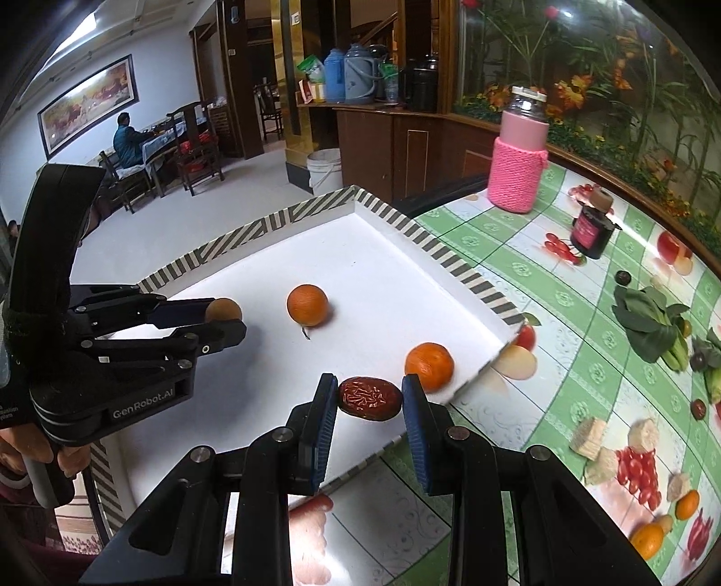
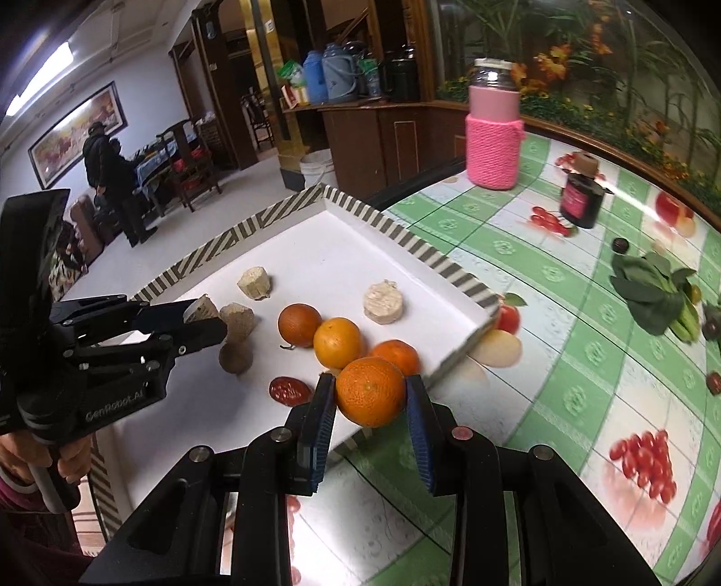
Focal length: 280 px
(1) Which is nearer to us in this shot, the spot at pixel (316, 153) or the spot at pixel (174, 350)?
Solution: the spot at pixel (174, 350)
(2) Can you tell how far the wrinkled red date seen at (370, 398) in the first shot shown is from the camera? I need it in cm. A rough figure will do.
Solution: 11 cm
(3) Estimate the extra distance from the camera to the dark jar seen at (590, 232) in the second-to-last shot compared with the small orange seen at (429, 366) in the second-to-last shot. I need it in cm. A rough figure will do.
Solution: 10 cm
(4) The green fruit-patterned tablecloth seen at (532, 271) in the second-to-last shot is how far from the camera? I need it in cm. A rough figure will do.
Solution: 26 cm
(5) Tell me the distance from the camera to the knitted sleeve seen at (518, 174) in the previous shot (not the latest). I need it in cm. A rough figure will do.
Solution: 30 cm
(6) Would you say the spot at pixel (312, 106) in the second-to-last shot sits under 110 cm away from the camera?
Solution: no
